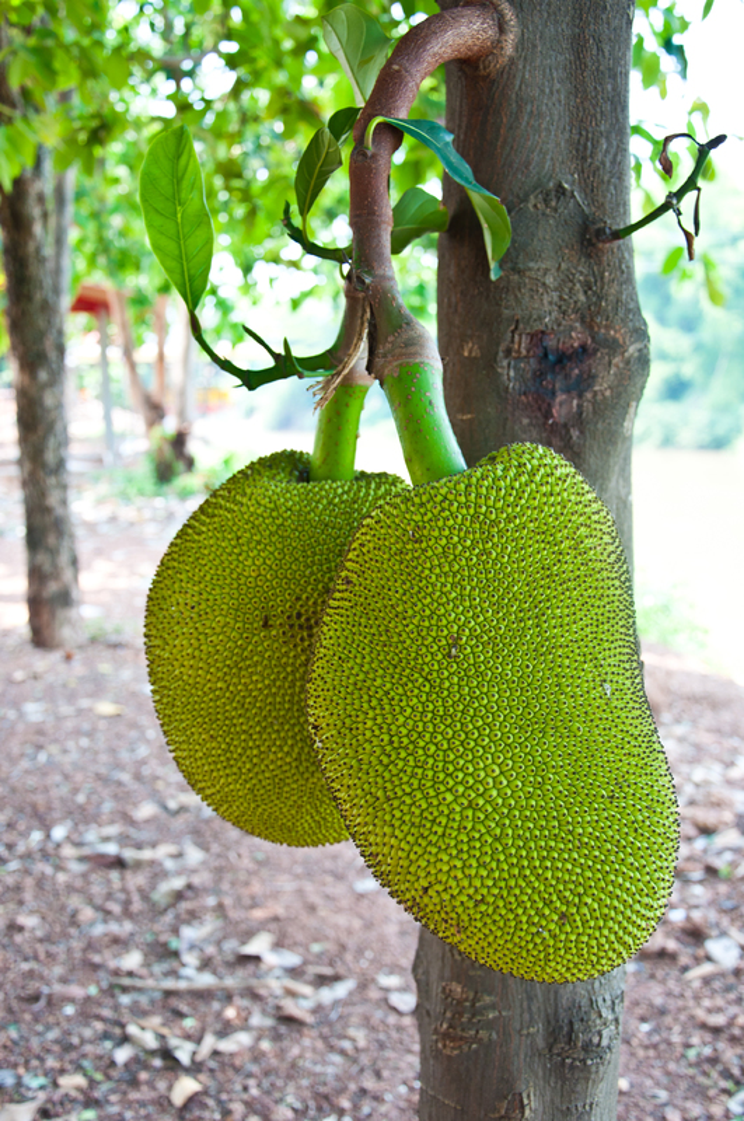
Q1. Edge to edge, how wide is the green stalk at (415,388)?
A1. 3.7 centimetres

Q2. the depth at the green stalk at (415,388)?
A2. 78.0 centimetres

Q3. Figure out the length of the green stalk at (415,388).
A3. 13.8 centimetres

